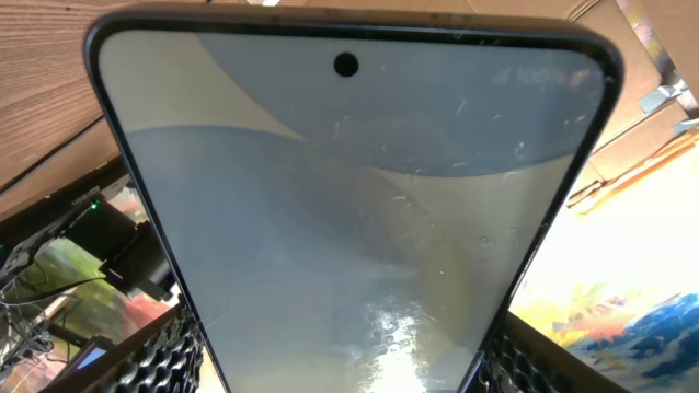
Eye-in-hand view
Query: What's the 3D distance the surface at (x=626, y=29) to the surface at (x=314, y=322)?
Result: approx 100.3 cm
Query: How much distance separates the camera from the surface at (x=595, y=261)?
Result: The surface at (x=595, y=261) sits about 108.6 cm away.
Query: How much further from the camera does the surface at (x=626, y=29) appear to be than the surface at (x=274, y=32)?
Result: Roughly 72.1 cm farther from the camera.
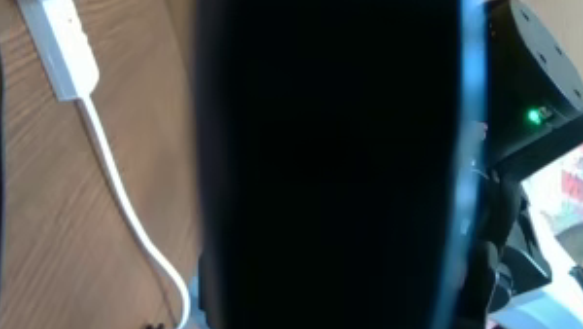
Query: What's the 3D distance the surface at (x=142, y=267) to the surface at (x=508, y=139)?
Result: approx 56.7 cm
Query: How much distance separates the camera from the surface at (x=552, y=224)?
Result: The surface at (x=552, y=224) sits about 115.1 cm away.
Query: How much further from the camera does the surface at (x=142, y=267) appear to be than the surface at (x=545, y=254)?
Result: Roughly 41.9 cm farther from the camera.
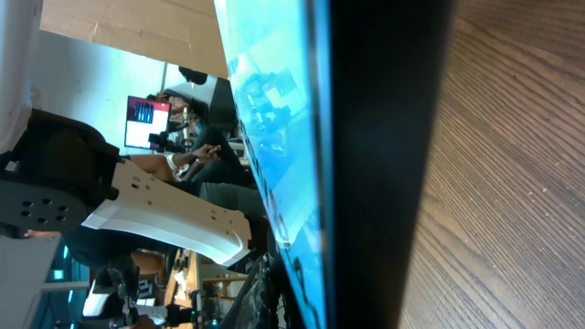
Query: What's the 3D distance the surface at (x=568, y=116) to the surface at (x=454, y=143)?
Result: approx 9.5 cm
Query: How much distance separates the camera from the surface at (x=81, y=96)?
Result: The surface at (x=81, y=96) sits about 310.5 cm away.
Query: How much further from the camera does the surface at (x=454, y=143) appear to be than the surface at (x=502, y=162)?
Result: Roughly 4.4 cm farther from the camera.
